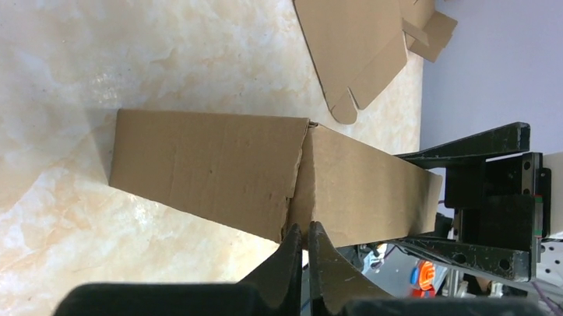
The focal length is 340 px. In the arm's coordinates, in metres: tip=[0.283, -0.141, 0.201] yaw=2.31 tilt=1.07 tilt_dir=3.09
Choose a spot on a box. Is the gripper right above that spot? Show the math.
Box: at (258, 173)
Where the gripper would land: (232, 211)
Error right in the image ≈ 0.007 m
Error up in the image ≈ 0.021 m
Image right, in the arm's axes = (cos(yaw), sin(yaw)) = (cos(2.31), sin(2.31)) = (-0.674, 0.739)
Image up, in the arm's axes = (-sin(yaw), cos(yaw)) = (-0.739, -0.674)
Move = error right * image right + error up * image up = 0.007 * (-0.674, 0.739) + 0.021 * (-0.739, -0.674) = (-0.020, -0.009) m
Goal = tip + move = (0.283, -0.141) + (-0.020, -0.009) = (0.263, -0.150) m
Distance to move = sqrt((-0.020)^2 + (-0.009)^2) = 0.022 m
Lined up (within 0.02 m)? 0.022 >= 0.02, so no
